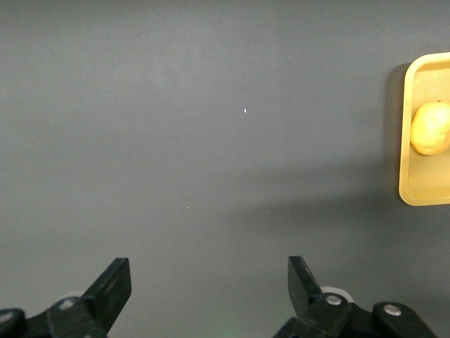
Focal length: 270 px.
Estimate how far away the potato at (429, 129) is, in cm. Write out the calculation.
True size ~ 9.0 cm
Opposite edges: (429, 102), (429, 155)
Size in pixels = 155 - 102 = 53 px
Depth = focal length * true size / size in pixels = 270 * 9.0 / 53 = 45.8 cm
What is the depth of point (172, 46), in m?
0.47
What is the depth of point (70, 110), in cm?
50.5
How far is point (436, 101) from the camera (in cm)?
48.1
